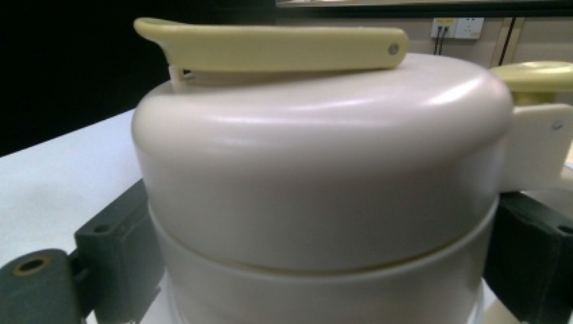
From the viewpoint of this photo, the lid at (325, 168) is 0.044 metres away.
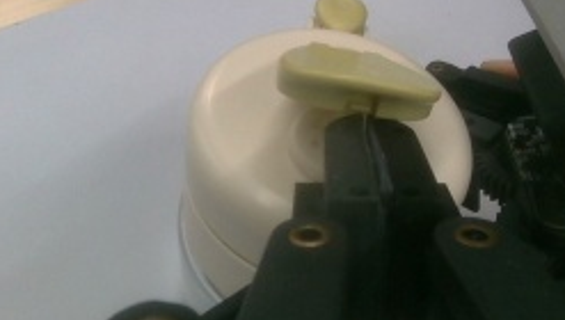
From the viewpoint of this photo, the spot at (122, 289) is 0.215 metres away.
